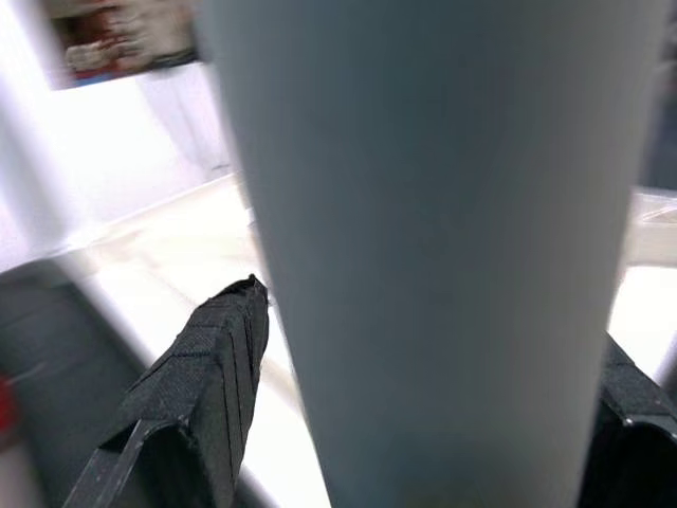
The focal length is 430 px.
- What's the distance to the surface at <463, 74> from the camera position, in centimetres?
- 3.8cm.
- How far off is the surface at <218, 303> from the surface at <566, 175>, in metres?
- 0.067m.
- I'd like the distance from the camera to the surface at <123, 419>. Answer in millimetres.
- 59mm.
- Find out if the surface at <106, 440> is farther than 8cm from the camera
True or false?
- False.
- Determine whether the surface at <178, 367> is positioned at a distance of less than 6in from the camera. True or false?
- True.
